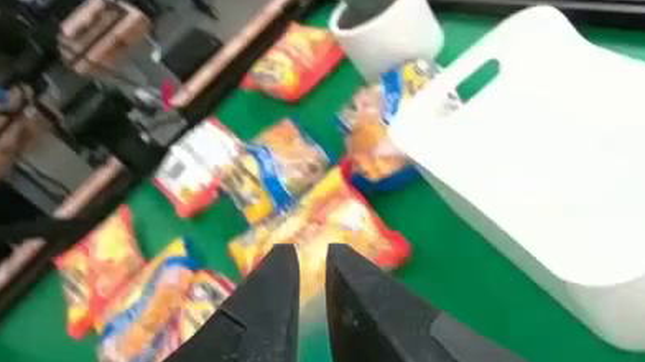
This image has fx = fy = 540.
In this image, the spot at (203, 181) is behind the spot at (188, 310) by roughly 18.2 cm.
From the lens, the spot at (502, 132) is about 40.1 cm away.
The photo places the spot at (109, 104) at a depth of 71.3 cm.
